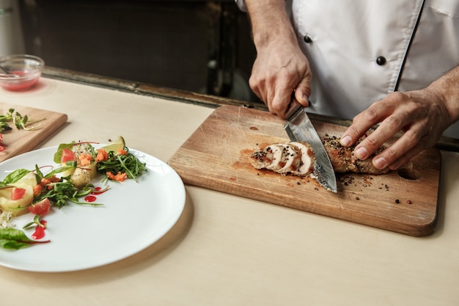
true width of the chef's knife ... 4.0 cm
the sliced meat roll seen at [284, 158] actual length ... 9.0 cm
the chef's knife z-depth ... 101.3 cm
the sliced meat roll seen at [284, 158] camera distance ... 95.0 cm
